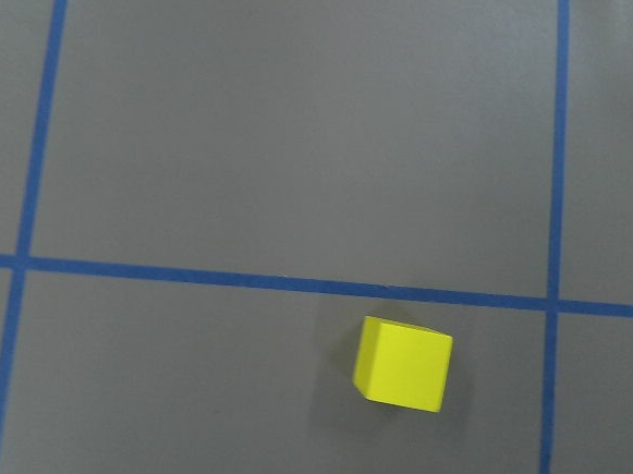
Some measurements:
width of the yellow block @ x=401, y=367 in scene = 6 cm
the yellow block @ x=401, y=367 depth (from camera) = 33 cm
